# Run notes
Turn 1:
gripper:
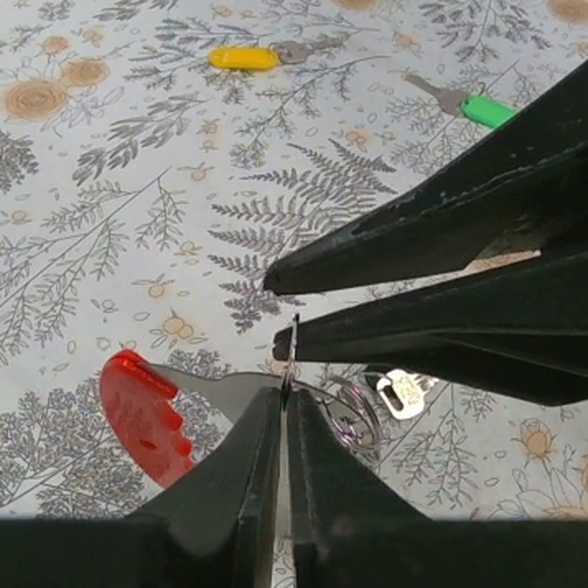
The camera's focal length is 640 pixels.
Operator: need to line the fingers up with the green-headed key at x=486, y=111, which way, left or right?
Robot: right
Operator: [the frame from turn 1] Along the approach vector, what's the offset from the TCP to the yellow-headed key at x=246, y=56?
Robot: approximately 34.8 cm
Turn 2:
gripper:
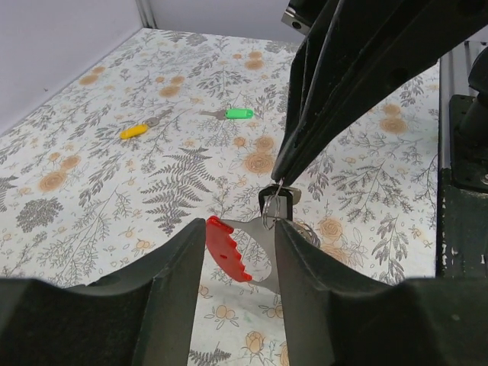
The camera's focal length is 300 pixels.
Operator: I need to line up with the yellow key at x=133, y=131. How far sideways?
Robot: left: 18.2 cm
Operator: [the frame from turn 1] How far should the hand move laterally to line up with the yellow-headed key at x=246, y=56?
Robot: left: 3.1 cm
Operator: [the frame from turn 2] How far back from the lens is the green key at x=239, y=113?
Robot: approximately 50.1 cm
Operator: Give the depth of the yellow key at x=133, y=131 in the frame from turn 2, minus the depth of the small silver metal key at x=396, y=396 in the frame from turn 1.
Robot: 17.2 cm
